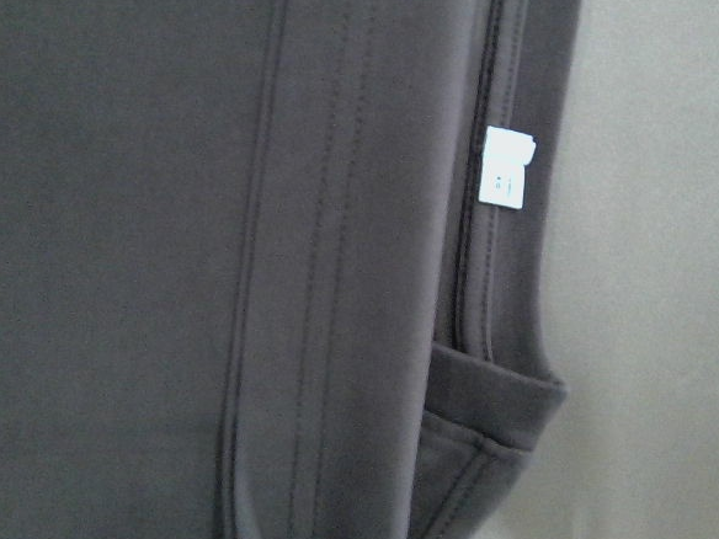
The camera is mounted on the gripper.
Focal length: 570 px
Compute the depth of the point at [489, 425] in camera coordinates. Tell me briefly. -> Roughly 14.4 centimetres from the viewpoint.
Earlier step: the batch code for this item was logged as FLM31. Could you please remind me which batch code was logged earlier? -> FLM31
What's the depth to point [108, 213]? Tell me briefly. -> Maybe 13.2 centimetres.
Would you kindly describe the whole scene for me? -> A dark grey piece of fabric, which looks like a garment, fills most of the view and is folded over on itself. A small white tag is attached near its right side, and a plain, pale surface shows beyond its edge.
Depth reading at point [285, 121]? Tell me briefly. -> Estimated at 13.6 centimetres.
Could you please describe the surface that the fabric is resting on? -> It appears to be resting on a plain, pale beige or greyish surface.
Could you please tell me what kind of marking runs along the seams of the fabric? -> Lines of stitching
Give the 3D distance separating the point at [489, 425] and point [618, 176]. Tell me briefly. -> Looks like 7.5 centimetres.
